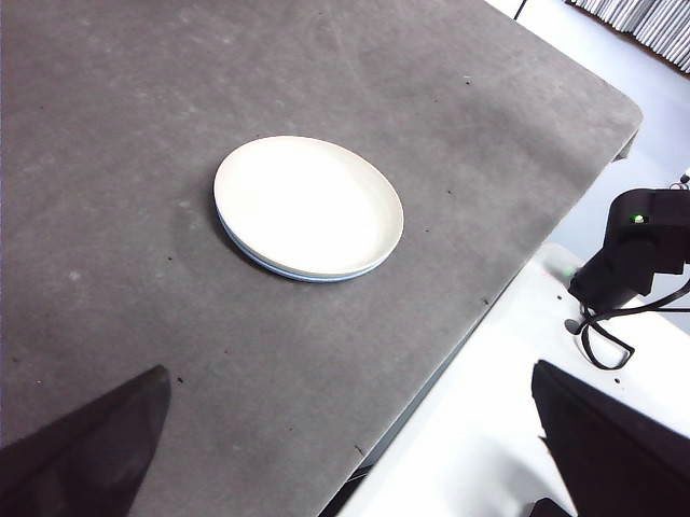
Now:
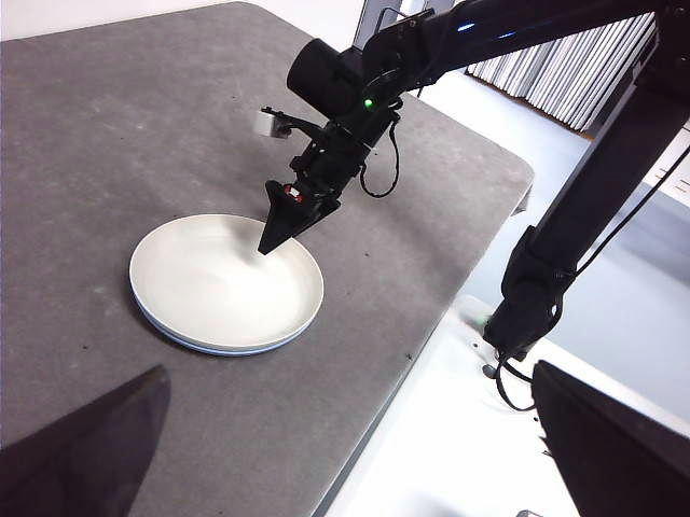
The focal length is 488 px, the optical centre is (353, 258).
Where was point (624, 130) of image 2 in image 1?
out of view
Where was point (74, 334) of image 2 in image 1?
[160, 245]
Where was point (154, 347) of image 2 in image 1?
[234, 265]
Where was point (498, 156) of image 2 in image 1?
[604, 94]
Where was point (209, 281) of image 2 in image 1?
[289, 205]
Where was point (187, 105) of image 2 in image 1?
[273, 19]
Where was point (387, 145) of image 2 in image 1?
[480, 74]
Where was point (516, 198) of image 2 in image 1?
[620, 143]
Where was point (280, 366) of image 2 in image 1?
[354, 297]
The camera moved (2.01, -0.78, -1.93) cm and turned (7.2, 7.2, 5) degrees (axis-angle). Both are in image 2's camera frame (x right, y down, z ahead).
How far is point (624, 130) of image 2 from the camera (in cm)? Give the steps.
Match in image 1: out of view, so can't triangulate
Depth ≈ 44.5 cm
